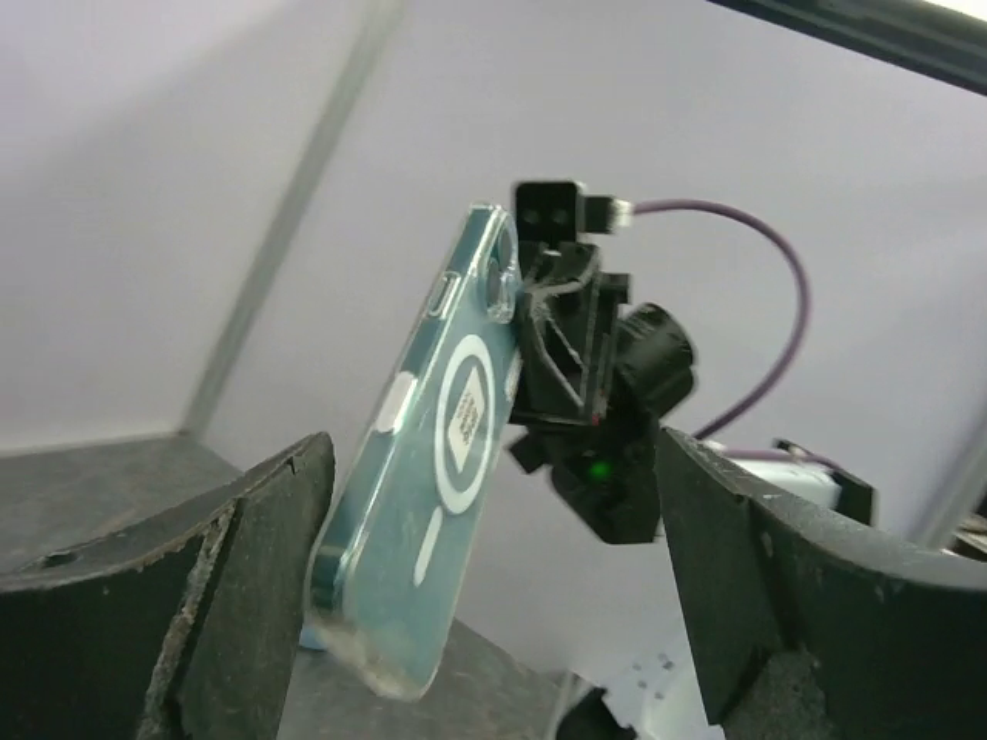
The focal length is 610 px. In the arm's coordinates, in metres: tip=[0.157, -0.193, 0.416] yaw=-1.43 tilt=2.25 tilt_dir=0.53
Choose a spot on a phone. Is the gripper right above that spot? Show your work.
Phone: pixel (395, 540)
Going straight down, the gripper lands at: (432, 577)
Error right in the image ≈ -0.012 m
Error up in the image ≈ -0.013 m (as if seen from straight overhead; perspective puts the point's pixel above the landing spot)
Image right, in the arm's axes = (cos(yaw), sin(yaw)) = (cos(-1.43), sin(-1.43)) = (0.140, -0.990)
Image up, in the arm's axes = (-sin(yaw), cos(yaw)) = (0.990, 0.140)
Move = error right * image right + error up * image up = -0.012 * (0.140, -0.990) + (-0.013) * (0.990, 0.140) = (-0.015, 0.010) m
New position = tip + move = (0.157, -0.193) + (-0.015, 0.010) = (0.142, -0.183) m
Length of the move = sqrt((-0.015)^2 + 0.010^2) = 0.018 m
Lined up (within 0.02 m)? 0.018 < 0.02, so yes
